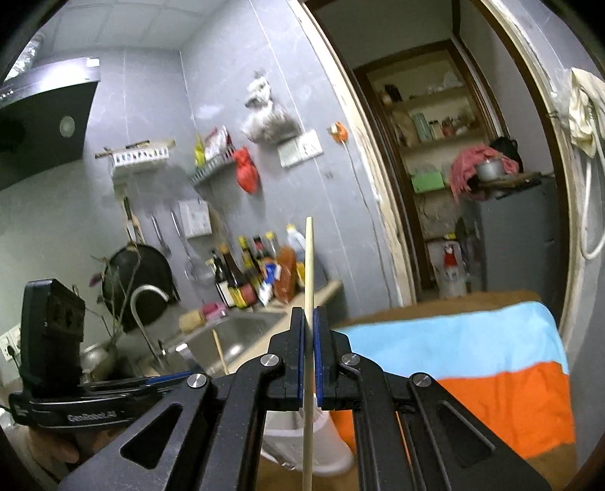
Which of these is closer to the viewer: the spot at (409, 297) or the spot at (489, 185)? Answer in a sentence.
Comparing how far the spot at (409, 297) and the spot at (489, 185) are from the camera, the nearer is the spot at (409, 297).
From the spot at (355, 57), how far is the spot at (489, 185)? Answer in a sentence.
A straight line from the spot at (355, 57) to the spot at (489, 185) would be 1584 mm long.
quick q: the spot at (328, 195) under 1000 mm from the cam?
yes
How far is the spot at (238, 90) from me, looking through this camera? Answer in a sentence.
The spot at (238, 90) has a depth from the camera of 830 mm.
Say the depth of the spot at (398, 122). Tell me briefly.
The depth of the spot at (398, 122) is 1637 mm.
